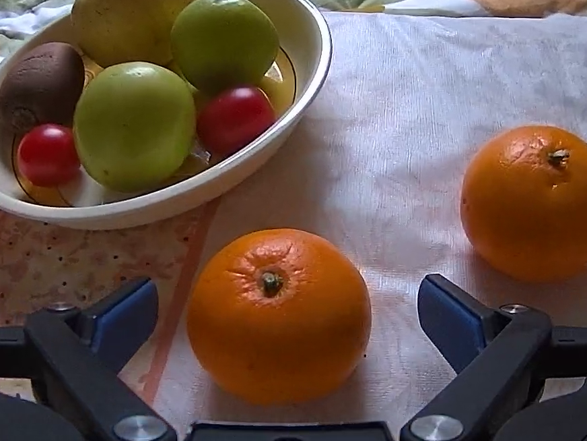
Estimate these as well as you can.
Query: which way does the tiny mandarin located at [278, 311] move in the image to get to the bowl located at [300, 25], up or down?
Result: Up
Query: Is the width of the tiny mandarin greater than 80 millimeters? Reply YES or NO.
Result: NO
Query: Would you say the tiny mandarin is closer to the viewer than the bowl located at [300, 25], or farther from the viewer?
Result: Closer
